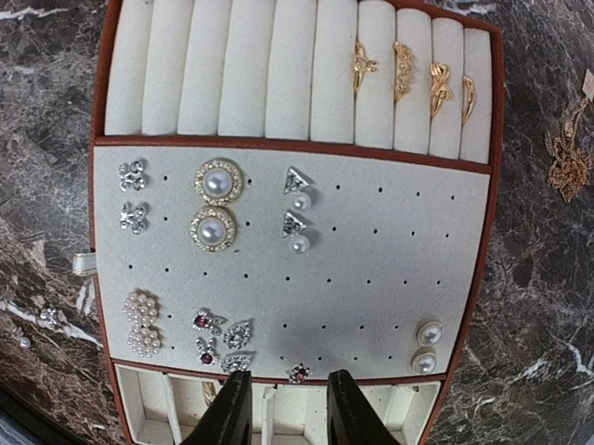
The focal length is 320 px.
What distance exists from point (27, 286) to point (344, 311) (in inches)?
6.52

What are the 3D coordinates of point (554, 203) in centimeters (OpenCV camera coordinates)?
(14.3, -1.1, 13.0)

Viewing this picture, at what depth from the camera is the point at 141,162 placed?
99mm

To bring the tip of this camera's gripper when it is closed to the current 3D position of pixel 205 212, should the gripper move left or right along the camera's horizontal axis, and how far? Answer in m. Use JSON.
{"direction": "left", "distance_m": 0.027}

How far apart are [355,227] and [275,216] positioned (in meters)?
0.027

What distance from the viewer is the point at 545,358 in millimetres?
149

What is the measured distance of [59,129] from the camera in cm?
11.8

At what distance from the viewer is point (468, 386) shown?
0.488 ft

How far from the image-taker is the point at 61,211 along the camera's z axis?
125 millimetres

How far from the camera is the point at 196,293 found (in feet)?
0.358

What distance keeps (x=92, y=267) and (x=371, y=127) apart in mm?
113

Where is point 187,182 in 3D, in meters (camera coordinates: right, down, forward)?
(-0.033, -0.014, 0.102)

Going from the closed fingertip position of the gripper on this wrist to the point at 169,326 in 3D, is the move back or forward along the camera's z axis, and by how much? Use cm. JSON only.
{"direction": "forward", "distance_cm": 1.8}

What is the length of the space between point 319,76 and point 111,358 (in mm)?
139

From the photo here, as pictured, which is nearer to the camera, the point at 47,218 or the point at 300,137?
the point at 300,137

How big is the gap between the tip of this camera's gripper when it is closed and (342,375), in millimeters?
18

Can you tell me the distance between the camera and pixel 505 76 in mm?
118

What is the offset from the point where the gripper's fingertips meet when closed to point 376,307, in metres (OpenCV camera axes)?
(0.032, -0.021, 0.018)

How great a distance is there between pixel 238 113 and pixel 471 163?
0.086 m

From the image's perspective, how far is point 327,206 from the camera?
10.4cm

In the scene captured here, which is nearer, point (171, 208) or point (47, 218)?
point (171, 208)

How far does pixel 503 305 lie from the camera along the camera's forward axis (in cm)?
13.9

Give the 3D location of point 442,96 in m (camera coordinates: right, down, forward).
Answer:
(0.055, -0.045, 0.099)

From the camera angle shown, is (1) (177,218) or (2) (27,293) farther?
(2) (27,293)

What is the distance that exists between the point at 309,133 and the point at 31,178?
0.449 feet
